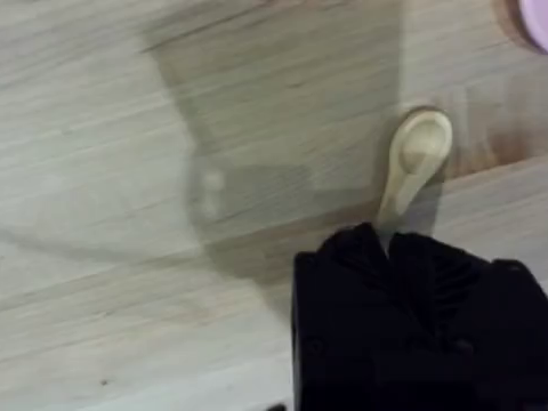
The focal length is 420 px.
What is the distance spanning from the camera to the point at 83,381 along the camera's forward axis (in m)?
0.242

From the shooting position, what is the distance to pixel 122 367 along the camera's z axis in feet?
0.787

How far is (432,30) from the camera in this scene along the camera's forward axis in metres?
0.166

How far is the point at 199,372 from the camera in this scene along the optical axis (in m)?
0.252

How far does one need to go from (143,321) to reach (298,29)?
0.165 m

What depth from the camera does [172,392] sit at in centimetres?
25.7

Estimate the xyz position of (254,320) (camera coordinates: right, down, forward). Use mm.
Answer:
(-11, 65, 237)

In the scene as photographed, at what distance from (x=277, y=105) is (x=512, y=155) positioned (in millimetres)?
122

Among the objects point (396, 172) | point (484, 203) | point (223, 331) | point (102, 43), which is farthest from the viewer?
point (223, 331)

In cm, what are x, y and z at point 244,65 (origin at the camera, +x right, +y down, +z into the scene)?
(-1.1, -5.5, 16.4)

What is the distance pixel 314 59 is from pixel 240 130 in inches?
1.64

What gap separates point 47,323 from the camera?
215 millimetres

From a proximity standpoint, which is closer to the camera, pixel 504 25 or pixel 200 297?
pixel 504 25

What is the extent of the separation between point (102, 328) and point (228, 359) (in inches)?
2.94

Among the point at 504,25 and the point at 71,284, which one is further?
the point at 71,284

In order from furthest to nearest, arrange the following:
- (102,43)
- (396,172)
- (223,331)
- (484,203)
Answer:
(223,331) > (484,203) > (396,172) > (102,43)

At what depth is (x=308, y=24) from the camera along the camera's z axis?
0.159m

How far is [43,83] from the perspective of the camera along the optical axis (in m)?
0.157

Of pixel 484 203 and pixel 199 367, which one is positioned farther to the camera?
pixel 199 367

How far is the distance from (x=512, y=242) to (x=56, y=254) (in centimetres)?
24.1

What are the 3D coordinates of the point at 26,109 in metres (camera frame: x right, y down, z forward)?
(-0.094, -0.037, 0.161)

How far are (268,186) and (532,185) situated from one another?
140mm

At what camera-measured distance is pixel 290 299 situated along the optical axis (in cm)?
23.2
